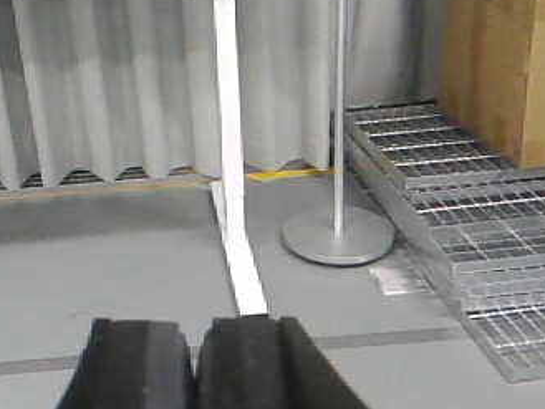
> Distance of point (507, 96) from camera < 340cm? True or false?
true
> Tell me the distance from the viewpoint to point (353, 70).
250cm
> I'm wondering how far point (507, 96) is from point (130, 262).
96cm
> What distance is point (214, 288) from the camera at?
188cm
